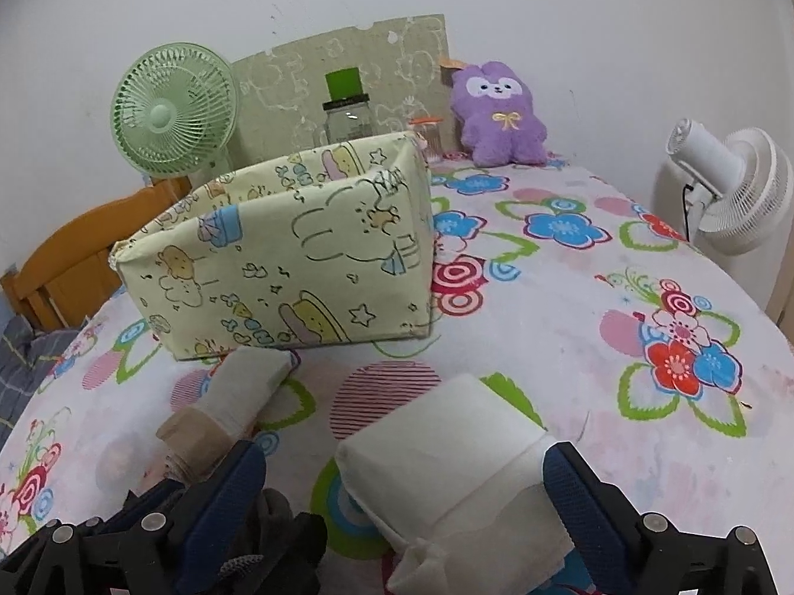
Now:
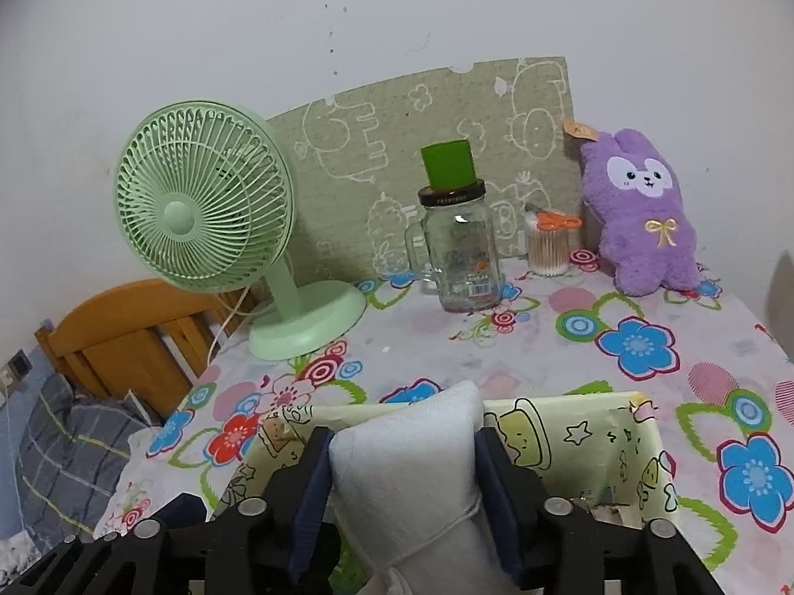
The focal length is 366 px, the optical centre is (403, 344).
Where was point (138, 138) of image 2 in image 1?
[137, 67]
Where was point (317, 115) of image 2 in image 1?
[258, 62]
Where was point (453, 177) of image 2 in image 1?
[346, 90]
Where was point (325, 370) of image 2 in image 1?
hidden
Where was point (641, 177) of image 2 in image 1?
[492, 87]
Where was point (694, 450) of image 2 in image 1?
[504, 216]
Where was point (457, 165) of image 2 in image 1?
[349, 82]
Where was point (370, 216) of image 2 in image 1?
[293, 134]
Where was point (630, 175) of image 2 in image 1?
[483, 87]
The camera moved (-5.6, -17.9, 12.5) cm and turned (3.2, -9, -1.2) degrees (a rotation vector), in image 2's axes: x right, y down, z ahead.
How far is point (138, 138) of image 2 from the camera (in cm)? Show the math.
Same point in image 1: (137, 67)
Lens distortion: too large to triangulate
Estimated depth ≈ 24.0 cm
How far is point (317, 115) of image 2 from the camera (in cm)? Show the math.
Same point in image 1: (258, 62)
Lens distortion: too large to triangulate
Estimated depth ≈ 41.7 cm
